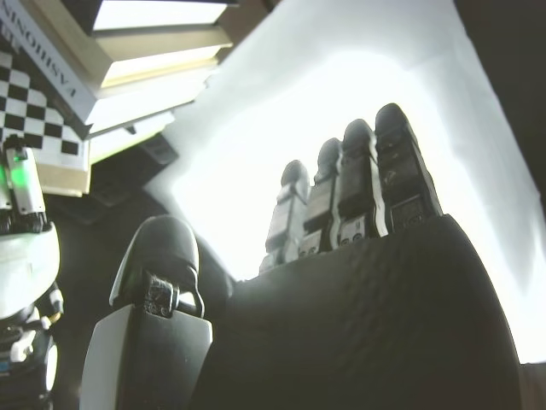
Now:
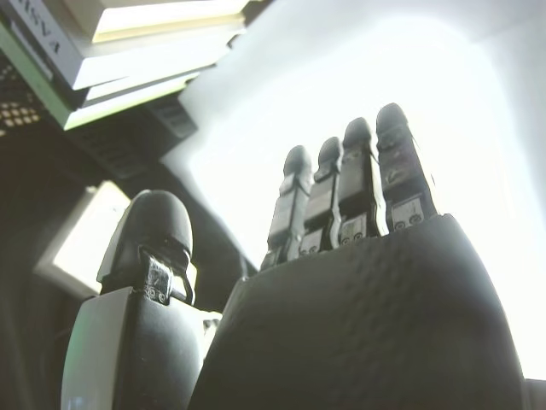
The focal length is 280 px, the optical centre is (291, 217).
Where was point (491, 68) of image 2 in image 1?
[422, 88]
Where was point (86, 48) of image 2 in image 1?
[98, 91]
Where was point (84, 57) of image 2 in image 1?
[97, 98]
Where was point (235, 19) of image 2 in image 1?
[210, 62]
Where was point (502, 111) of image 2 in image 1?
[436, 121]
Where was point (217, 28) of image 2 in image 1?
[197, 71]
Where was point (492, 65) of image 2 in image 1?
[422, 86]
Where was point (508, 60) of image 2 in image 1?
[433, 81]
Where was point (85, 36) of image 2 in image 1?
[95, 83]
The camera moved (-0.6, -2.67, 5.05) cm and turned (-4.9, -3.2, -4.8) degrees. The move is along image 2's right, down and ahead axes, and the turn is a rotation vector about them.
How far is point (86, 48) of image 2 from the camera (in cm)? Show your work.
In image 1: (98, 91)
Lens distortion: small
With the camera's turn undone = (98, 91) rotated by (4.9, 3.2, 4.8) degrees = (124, 51)
Parallax in x = 124 - 86 = 38 px
Pixels from centre = 124 - 291 = -167 px
Depth = (focal length · move right - pixels from centre · move ahead) / parallax = (280 · (-0.6) - (-167) · 5.05) / 38 = (-168 - (-843.35)) / 38 = 675.35 / 38 = 17.8 cm
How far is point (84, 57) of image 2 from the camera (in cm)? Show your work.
In image 1: (97, 98)
Lens distortion: small
With the camera's turn undone = (97, 98) rotated by (4.9, 3.2, 4.8) degrees = (123, 58)
Parallax in x = 123 - 84 = 39 px
Pixels from centre = 123 - 291 = -168 px
Depth = (focal length · move right - pixels from centre · move ahead) / parallax = (280 · (-0.6) - (-168) · 5.05) / 39 = (-168 - (-848.4)) / 39 = 680.4 / 39 = 17.4 cm
